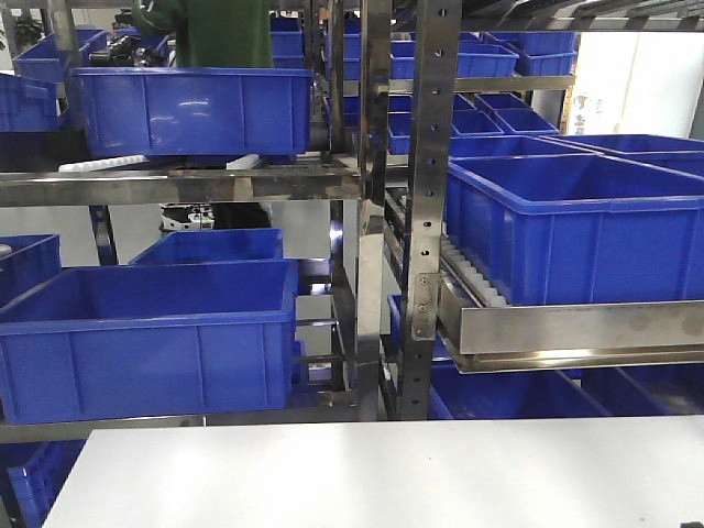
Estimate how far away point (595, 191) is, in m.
1.173
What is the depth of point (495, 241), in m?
0.860
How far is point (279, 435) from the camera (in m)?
0.776
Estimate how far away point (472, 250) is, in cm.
99.3
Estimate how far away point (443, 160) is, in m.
0.785
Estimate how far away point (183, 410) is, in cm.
89.1
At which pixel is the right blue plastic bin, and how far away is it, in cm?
(563, 228), 74.4 cm
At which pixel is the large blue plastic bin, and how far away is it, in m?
(158, 338), 0.851 m
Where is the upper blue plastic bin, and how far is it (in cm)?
(127, 110), 111.4 cm
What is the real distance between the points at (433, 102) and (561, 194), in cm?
56.7
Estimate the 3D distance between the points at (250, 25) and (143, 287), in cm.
137.1
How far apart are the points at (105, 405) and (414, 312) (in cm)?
52.1
